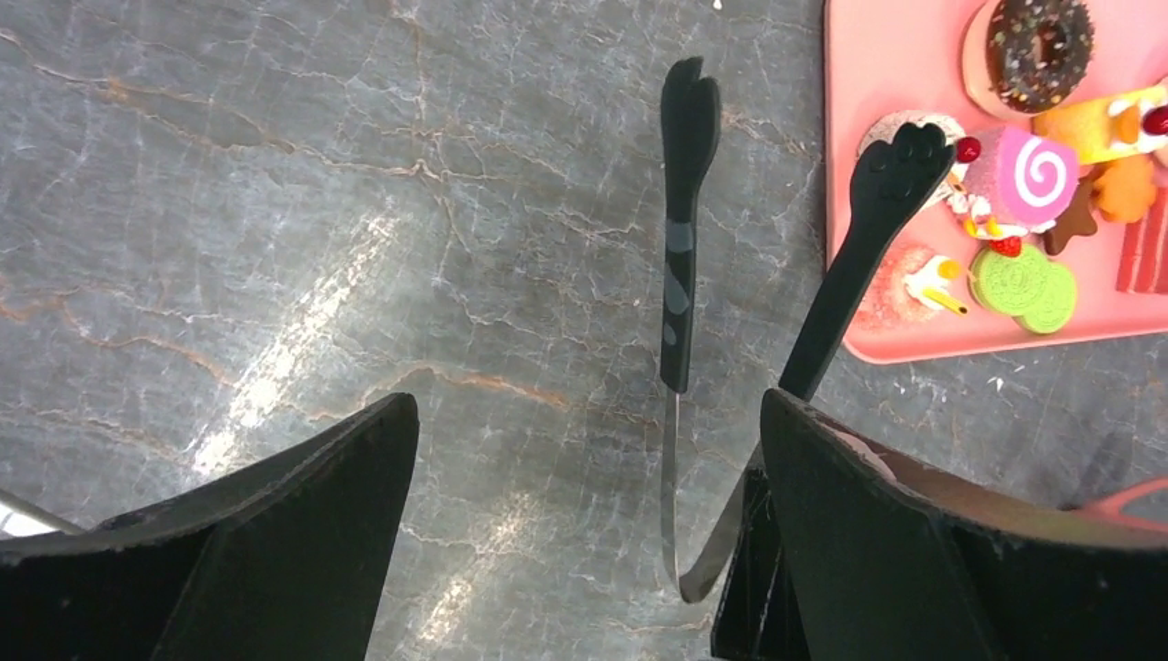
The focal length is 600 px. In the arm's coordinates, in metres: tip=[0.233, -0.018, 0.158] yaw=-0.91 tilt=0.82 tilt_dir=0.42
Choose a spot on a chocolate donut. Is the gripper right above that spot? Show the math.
Chocolate donut: at (1040, 44)
Spot straight below the gripper: (513, 343)
Error right in the image: about 0.279 m
Error up in the image: about 0.154 m
Image right, in the arm's axes = (cos(yaw), sin(yaw)) = (cos(-0.91), sin(-0.91)) = (0.614, -0.790)
Image up, in the arm's axes = (-sin(yaw), cos(yaw)) = (0.790, 0.614)
Move = error right * image right + error up * image up = 0.279 * (0.614, -0.790) + 0.154 * (0.790, 0.614) = (0.293, -0.126) m
New position = tip + move = (0.233, -0.018) + (0.293, -0.126) = (0.526, -0.144) m
Length of the move = sqrt(0.293^2 + (-0.126)^2) = 0.319 m
Lined up (within 0.02 m)? 0.319 >= 0.02, so no
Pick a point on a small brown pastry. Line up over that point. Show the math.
Small brown pastry: at (1076, 223)
Spot straight below the gripper: (513, 343)
Error right in the image: about 0.333 m
Error up in the image: about 0.062 m
Image right, in the arm's axes = (cos(yaw), sin(yaw)) = (cos(-0.91), sin(-0.91)) = (0.614, -0.790)
Image up, in the arm's axes = (-sin(yaw), cos(yaw)) = (0.790, 0.614)
Move = error right * image right + error up * image up = 0.333 * (0.614, -0.790) + 0.062 * (0.790, 0.614) = (0.253, -0.225) m
New position = tip + move = (0.233, -0.018) + (0.253, -0.225) = (0.486, -0.243) m
Length of the move = sqrt(0.253^2 + (-0.225)^2) = 0.339 m
Lined up before moving (within 0.02 m)? 0.339 >= 0.02, so no
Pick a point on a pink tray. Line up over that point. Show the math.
Pink tray: at (894, 37)
Spot straight below the gripper: (513, 343)
Error right in the image: about 0.209 m
Error up in the image: about 0.162 m
Image right, in the arm's axes = (cos(yaw), sin(yaw)) = (cos(-0.91), sin(-0.91)) = (0.614, -0.790)
Image up, in the arm's axes = (-sin(yaw), cos(yaw)) = (0.790, 0.614)
Move = error right * image right + error up * image up = 0.209 * (0.614, -0.790) + 0.162 * (0.790, 0.614) = (0.256, -0.066) m
New position = tip + move = (0.233, -0.018) + (0.256, -0.066) = (0.489, -0.084) m
Length of the move = sqrt(0.256^2 + (-0.066)^2) = 0.264 m
Lined up before moving (within 0.02 m)? 0.264 >= 0.02, so no
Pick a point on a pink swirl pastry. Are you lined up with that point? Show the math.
Pink swirl pastry: at (1024, 171)
Spot straight below the gripper: (513, 343)
Error right in the image: about 0.266 m
Error up in the image: about 0.087 m
Image right, in the arm's axes = (cos(yaw), sin(yaw)) = (cos(-0.91), sin(-0.91)) = (0.614, -0.790)
Image up, in the arm's axes = (-sin(yaw), cos(yaw)) = (0.790, 0.614)
Move = error right * image right + error up * image up = 0.266 * (0.614, -0.790) + 0.087 * (0.790, 0.614) = (0.232, -0.157) m
New position = tip + move = (0.233, -0.018) + (0.232, -0.157) = (0.465, -0.175) m
Length of the move = sqrt(0.232^2 + (-0.157)^2) = 0.280 m
Lined up (within 0.02 m)? 0.280 >= 0.02, so no
